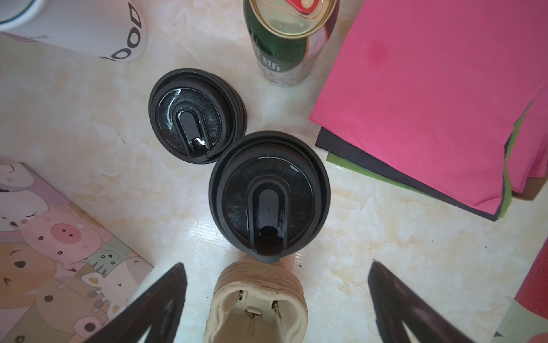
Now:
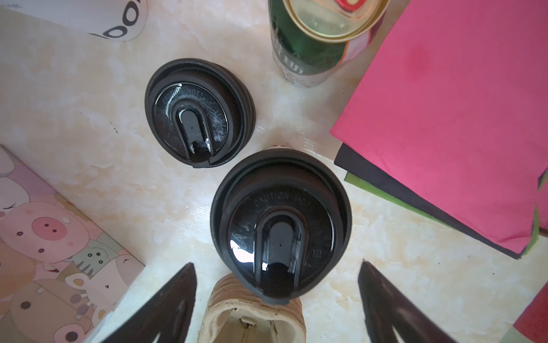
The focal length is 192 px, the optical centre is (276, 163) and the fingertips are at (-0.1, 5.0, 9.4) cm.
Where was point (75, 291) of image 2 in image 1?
[91, 288]
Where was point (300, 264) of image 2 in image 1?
[287, 226]
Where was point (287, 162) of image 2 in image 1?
[270, 141]
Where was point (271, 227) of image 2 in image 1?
[259, 194]
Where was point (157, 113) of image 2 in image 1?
[160, 116]
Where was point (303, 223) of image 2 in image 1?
[286, 188]
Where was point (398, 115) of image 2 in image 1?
[366, 98]
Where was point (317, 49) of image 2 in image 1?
[285, 45]
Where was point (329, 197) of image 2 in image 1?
[307, 165]
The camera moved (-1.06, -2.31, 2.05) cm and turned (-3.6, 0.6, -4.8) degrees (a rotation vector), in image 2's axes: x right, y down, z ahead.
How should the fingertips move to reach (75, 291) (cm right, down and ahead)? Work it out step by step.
Match in image 1: (91, 288)
Lens distortion: small
With the camera's turn undone = (91, 288) rotated by (3.6, -0.6, 4.8) degrees = (85, 257)
Parallax in y = 257 - 291 = -34 px
Pixels from centre = 257 - 163 = 94 px
Depth = (focal length * move down - pixels from centre * move ahead) / parallax = (192 * (-2.31) - 94 * 2.05) / (-34) = (-443.52 - 192.7) / (-34) = -636.22 / (-34) = 18.7 cm
Right of the camera ~ -19.6 cm
Down from the camera ~ 11.7 cm
Offset = (right, down, depth) - fingertips = (-19.6, 11.7, 18.7) - (-0.1, 5.0, 9.4) = (-19.5, 6.7, 9.3) cm
Would the fingertips close on that exact spot? no
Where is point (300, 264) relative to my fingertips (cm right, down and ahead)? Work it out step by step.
Match in image 1: (287, 226)
Lens distortion: small
With the camera's turn undone = (287, 226) rotated by (3.6, -0.6, 4.8) degrees = (280, 213)
Parallax in y = 213 - 264 = -51 px
Pixels from centre = 213 - 163 = 50 px
Depth = (focal length * move down - pixels from centre * move ahead) / parallax = (192 * (-2.31) - 50 * 2.05) / (-51) = (-443.52 - 102.5) / (-51) = -546.02 / (-51) = 10.7 cm
Right of the camera ~ 1.3 cm
Down from the camera ~ 5.3 cm
Offset = (right, down, depth) - fingertips = (1.3, 5.3, 10.7) - (-0.1, 5.0, 9.4) = (1.4, 0.3, 1.3) cm
Would the fingertips close on that exact spot? maybe
